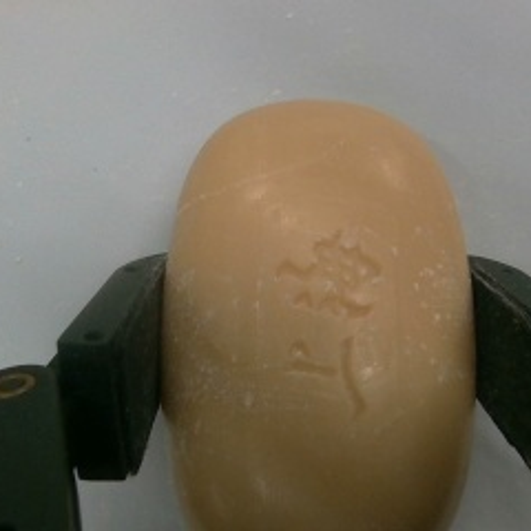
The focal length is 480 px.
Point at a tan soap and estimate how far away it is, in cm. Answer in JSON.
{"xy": [319, 348], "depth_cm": 6.7}
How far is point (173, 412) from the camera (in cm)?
7.6
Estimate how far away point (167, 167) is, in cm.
10.9
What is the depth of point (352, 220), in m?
0.071
